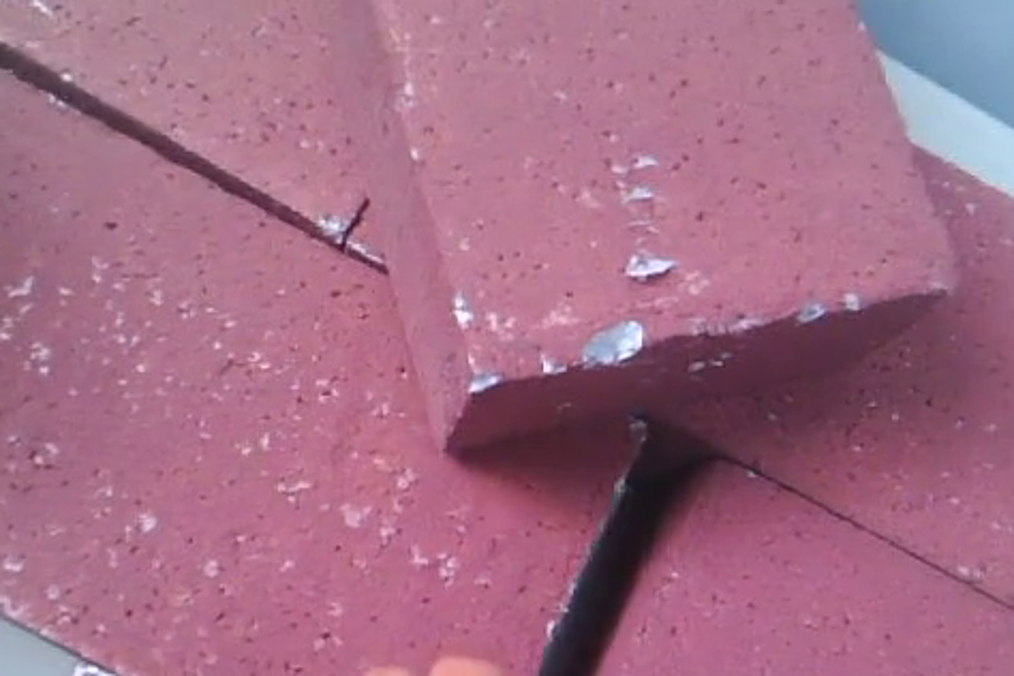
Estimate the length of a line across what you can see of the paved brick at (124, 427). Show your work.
True span: about 11.6 cm
Endpoints: (21, 620), (244, 204)
Span in pixels = sqrt((244 - 21)^2 + (620 - 204)^2) = 472 px
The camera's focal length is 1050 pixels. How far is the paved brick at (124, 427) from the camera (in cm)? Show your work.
Depth = focal length * true span / span in pixels = 1050 * 11.6 / 472 = 25.8 cm
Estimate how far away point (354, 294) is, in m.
0.271
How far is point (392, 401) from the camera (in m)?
0.264
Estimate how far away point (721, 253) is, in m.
0.228
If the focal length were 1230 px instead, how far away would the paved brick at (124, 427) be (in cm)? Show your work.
Depth = focal length * true span / span in pixels = 1230 * 11.6 / 472 = 30.2 cm
